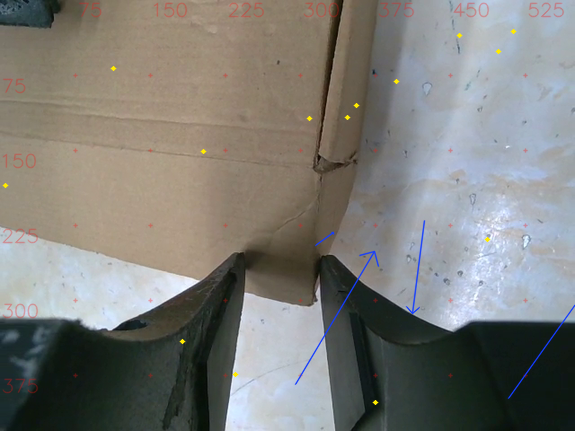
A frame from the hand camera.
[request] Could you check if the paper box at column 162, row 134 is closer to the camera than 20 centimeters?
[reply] yes
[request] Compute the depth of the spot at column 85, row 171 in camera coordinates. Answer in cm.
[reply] 16.8 centimeters
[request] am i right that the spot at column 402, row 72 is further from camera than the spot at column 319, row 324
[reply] no
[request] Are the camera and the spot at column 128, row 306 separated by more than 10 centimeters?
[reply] yes
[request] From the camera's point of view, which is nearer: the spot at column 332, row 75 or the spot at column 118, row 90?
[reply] the spot at column 332, row 75
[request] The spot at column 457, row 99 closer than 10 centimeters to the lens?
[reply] no
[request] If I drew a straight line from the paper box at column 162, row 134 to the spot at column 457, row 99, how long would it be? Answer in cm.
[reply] 13.5 centimeters
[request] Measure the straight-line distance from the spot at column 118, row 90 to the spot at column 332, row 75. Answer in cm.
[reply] 9.4 centimeters
